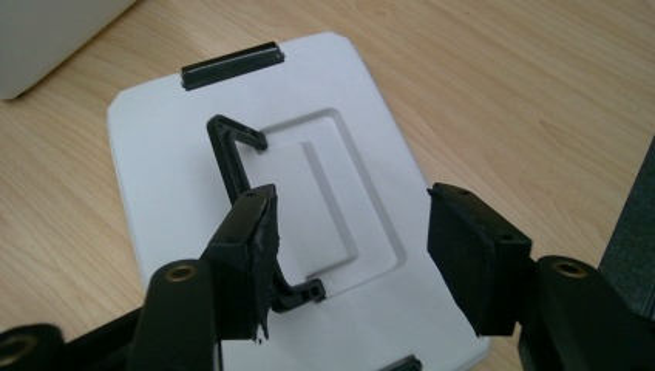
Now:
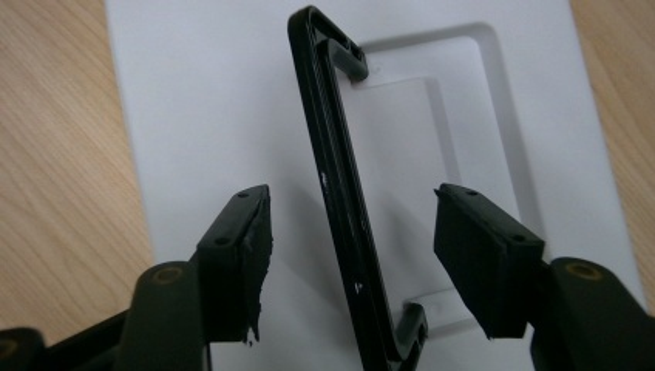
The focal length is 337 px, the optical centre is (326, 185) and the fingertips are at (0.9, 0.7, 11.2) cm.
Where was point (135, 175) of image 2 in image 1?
[128, 230]
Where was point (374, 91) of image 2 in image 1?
[272, 154]
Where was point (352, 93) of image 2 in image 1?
[258, 157]
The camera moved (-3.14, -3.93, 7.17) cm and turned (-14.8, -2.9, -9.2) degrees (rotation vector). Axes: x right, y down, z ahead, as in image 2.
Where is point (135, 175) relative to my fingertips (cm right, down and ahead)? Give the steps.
Same point in image 1: (128, 230)
Lens distortion: small
With the camera's turn undone = (128, 230) rotated by (14.8, 2.9, 9.2) degrees = (151, 112)
Shift in y = 112 − 175 = -63 px
Pixels from centre = 112 − 185 = -73 px
Depth = (focal length × move down − pixels from centre × move ahead) ÷ shift = (337 × (-3.93) − (-73) × 7.17) ÷ (-63) = (-1324.41 − (-523.41)) ÷ (-63) = -801 ÷ (-63) = 12.7 cm
Right of the camera = (x − centre x) × depth ÷ focal length = (135 − 326) × 12.7 ÷ 337 = -7.2 cm
Down from the camera = (y − centre y) × depth ÷ focal length = (175 − 185) × 12.7 ÷ 337 = -0.4 cm
Offset = (right, down, depth) − fingertips = (-7.2, -0.4, 12.7) − (0.9, 0.7, 11.2) = (-8.1, -1.1, 1.5) cm
Between the fingers? no
